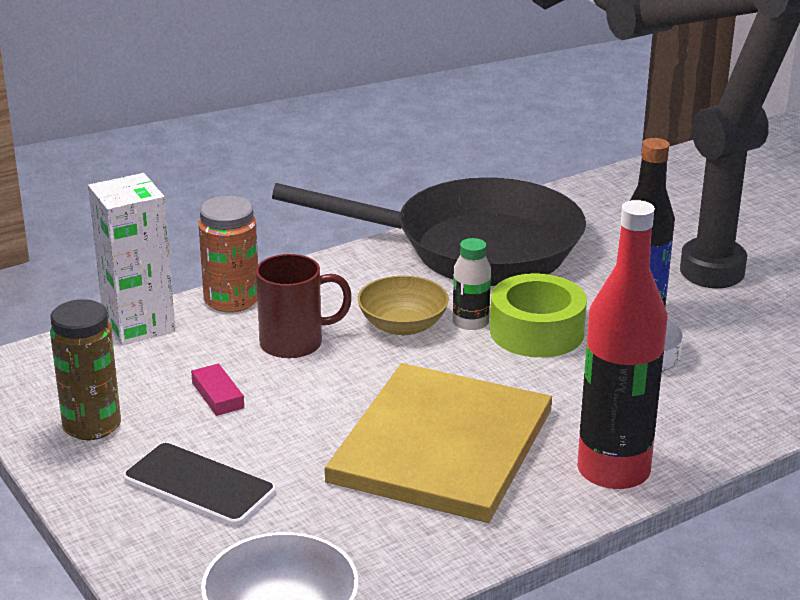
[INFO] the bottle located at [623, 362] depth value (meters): 1.48
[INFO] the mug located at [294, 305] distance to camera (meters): 1.73
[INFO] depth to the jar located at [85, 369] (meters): 1.57
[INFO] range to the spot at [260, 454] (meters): 1.60
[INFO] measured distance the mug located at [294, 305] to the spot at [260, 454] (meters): 0.20
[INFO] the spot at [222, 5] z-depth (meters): 4.31
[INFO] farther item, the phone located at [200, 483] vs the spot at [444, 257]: spot at [444, 257]
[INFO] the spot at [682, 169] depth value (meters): 2.20
